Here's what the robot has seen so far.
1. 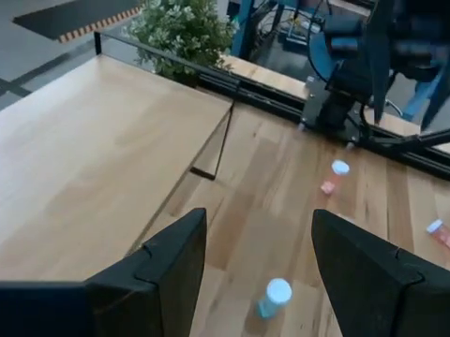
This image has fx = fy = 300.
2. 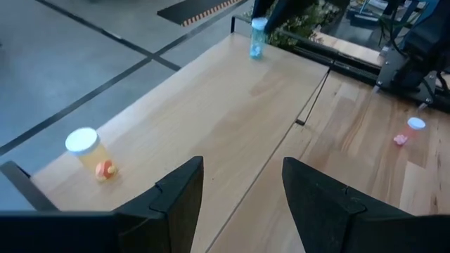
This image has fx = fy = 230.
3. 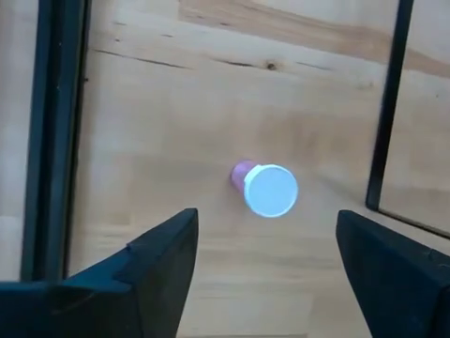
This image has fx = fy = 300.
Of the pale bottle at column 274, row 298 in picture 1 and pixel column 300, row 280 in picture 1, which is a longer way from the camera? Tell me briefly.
Pixel column 300, row 280 in picture 1, by depth.
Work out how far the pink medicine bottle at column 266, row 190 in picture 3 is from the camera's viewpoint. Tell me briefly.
About 15.1cm from the camera.
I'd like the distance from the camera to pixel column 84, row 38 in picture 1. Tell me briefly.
240.4cm.
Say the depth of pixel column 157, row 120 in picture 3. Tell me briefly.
The depth is 20.2cm.
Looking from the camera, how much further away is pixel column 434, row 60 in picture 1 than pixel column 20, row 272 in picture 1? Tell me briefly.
Close to 7.5cm.
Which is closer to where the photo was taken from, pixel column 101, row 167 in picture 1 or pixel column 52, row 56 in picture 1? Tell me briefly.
Pretty sure it's pixel column 101, row 167 in picture 1.
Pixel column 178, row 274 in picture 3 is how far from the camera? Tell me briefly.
About 8.2cm.
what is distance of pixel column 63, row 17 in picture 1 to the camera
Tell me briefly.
About 257.7cm from the camera.
